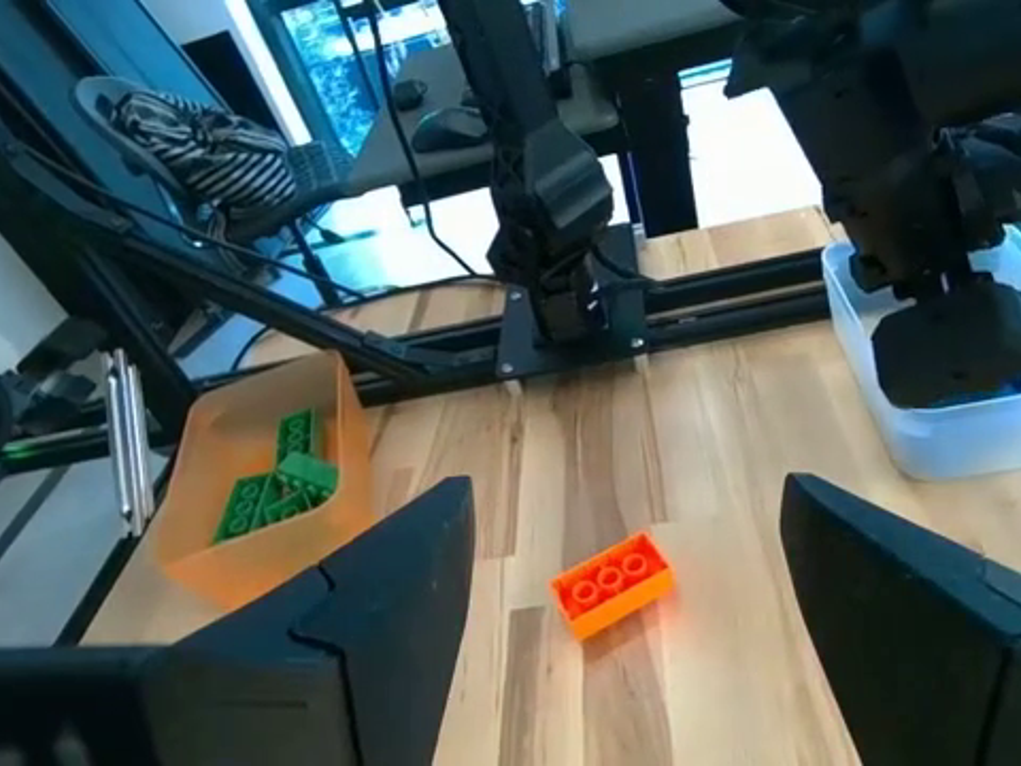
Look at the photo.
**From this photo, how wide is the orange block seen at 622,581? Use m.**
About 0.036 metres.

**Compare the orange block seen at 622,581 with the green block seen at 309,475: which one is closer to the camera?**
The orange block.

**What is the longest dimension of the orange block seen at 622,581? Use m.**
About 0.065 metres.

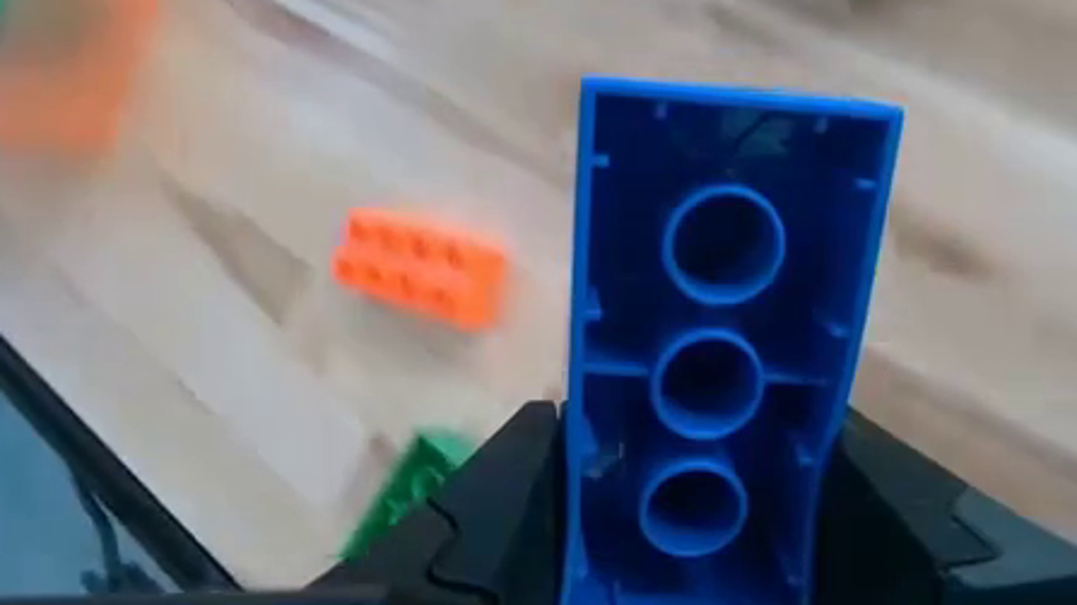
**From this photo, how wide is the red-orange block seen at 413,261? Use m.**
About 0.036 metres.

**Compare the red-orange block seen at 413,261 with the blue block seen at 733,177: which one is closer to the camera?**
The blue block.

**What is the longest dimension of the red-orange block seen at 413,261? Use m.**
About 0.071 metres.

